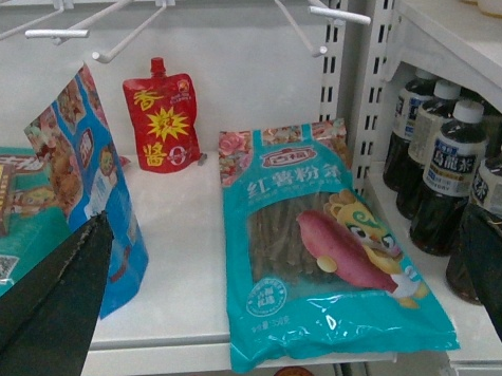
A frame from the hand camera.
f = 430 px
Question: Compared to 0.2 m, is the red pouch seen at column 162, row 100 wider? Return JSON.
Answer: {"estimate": false}

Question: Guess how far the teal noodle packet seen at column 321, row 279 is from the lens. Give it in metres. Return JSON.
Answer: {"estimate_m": 0.410}

